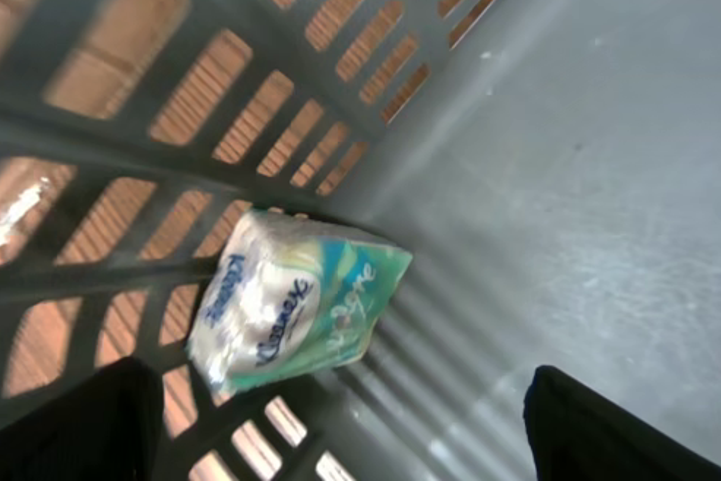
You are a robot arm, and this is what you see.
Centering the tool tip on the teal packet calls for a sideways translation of 0.8 centimeters to the left.
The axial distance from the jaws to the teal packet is 5.1 centimeters.
